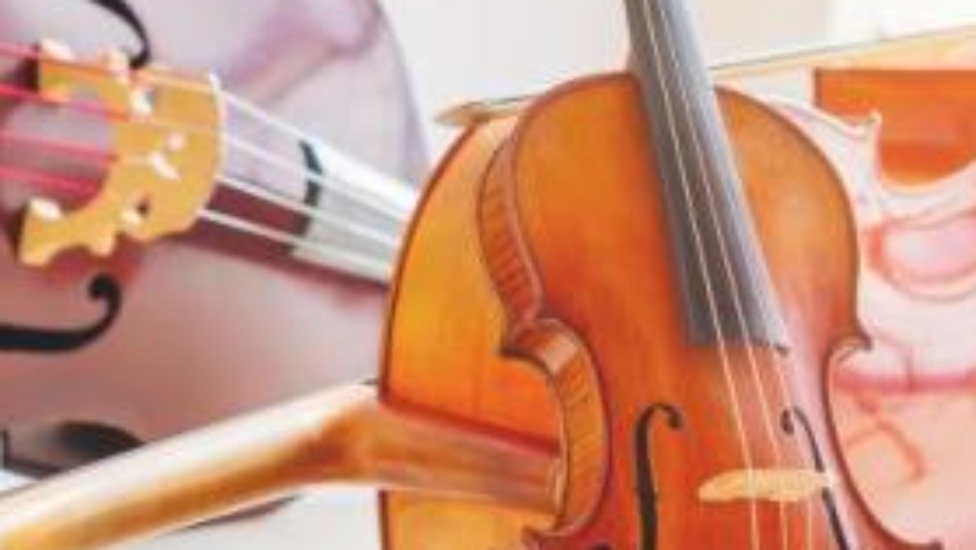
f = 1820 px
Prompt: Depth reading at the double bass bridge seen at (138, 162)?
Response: About 123.3 centimetres.

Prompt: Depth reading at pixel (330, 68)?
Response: About 148.9 centimetres.

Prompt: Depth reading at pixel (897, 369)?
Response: About 105.9 centimetres.

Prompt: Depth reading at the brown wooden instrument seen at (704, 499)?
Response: About 76.4 centimetres.

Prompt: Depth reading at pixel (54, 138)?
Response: About 118.5 centimetres.

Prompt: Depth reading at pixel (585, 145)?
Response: About 86.9 centimetres.

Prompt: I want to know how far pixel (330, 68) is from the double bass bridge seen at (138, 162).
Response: About 30.2 centimetres.

